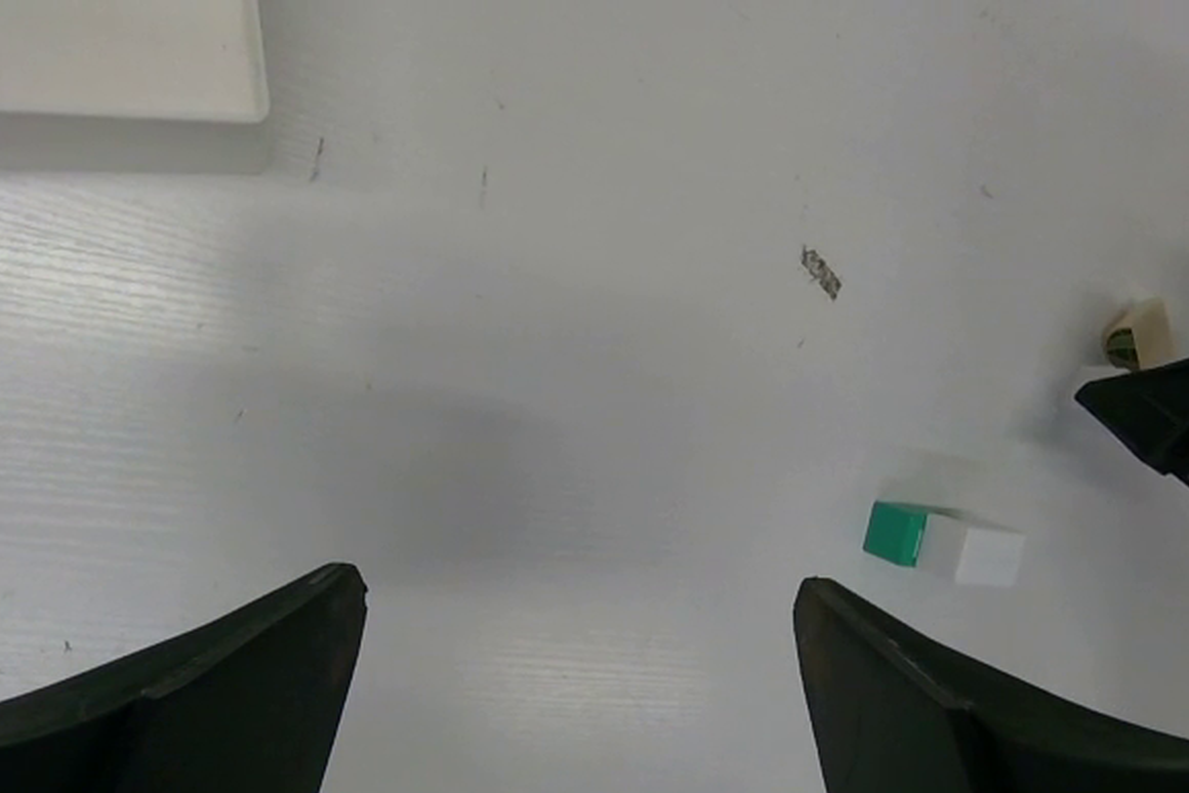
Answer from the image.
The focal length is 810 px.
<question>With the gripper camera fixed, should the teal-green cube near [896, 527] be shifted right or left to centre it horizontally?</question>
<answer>left</answer>
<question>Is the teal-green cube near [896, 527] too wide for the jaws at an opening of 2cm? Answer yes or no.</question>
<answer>Yes.</answer>
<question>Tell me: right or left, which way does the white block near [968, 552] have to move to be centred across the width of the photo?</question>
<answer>left</answer>
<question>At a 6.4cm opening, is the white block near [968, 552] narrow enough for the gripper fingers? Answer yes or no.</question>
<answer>Yes.</answer>
